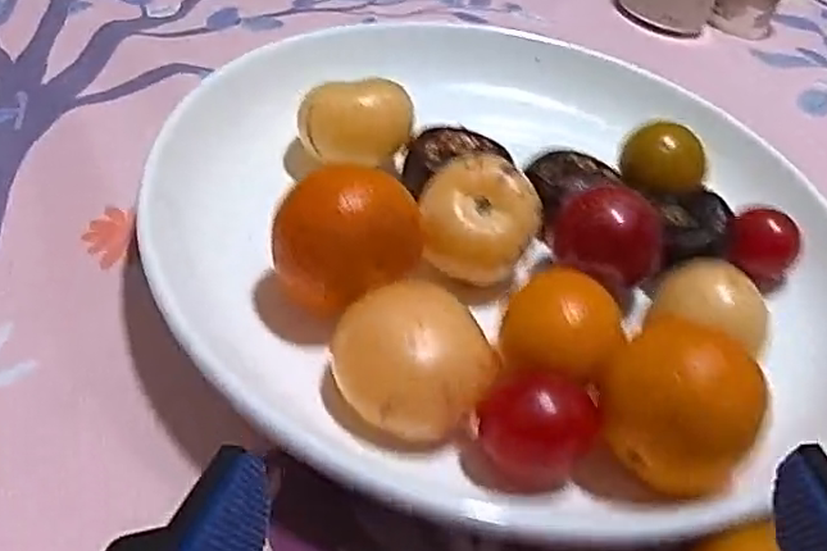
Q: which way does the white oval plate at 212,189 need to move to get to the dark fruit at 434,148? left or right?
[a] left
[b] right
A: [b] right
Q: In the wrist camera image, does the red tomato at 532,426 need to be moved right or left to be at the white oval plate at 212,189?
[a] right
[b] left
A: [b] left
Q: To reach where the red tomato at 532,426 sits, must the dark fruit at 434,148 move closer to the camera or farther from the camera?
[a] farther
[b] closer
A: [b] closer
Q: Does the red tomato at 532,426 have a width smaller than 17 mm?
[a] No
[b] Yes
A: [a] No
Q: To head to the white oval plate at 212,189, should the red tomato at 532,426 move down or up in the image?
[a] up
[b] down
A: [a] up
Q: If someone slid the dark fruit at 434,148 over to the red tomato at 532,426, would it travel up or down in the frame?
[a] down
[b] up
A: [a] down
